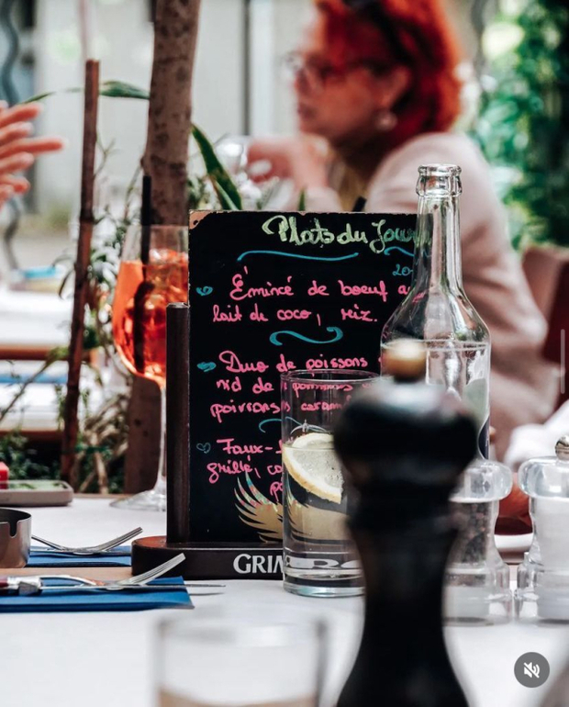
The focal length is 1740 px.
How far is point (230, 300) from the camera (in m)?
1.157
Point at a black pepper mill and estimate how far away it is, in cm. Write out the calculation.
Position in the image: (404, 530)
Opposite edges: (401, 706), (407, 342)
Apparent size = sqrt((407 - 401)^2 + (706 - 342)^2) = 364 px
Physical size ≈ 15.3 cm
Distance = focal length * physical size / apparent size = 1740 * 15.3 / 364 = 73.1 cm
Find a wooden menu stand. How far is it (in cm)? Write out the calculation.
Position in the image: (182, 488)
Opposite edges: (168, 307), (209, 577)
Apparent size = sqrt((209 - 168)^2 + (577 - 307)^2) = 273 px
Physical size ≈ 17.8 cm
Distance = focal length * physical size / apparent size = 1740 * 17.8 / 273 = 113.5 cm
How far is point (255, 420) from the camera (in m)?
1.158
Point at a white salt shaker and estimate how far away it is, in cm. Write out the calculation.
Position in the image: (478, 547)
Opposite edges: (474, 621), (482, 457)
Apparent size = sqrt((482 - 474)^2 + (621 - 457)^2) = 164 px
Physical size ≈ 9.4 cm
Distance = focal length * physical size / apparent size = 1740 * 9.4 / 164 = 99.7 cm
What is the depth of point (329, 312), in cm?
116.6
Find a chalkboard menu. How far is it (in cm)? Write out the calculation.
Position in the image: (272, 335)
Opposite edges: (192, 539), (329, 214)
Apparent size = sqrt((329 - 192)^2 + (539 - 214)^2) = 353 px
Physical size ≈ 23.5 cm
Distance = focal length * physical size / apparent size = 1740 * 23.5 / 353 = 115.8 cm
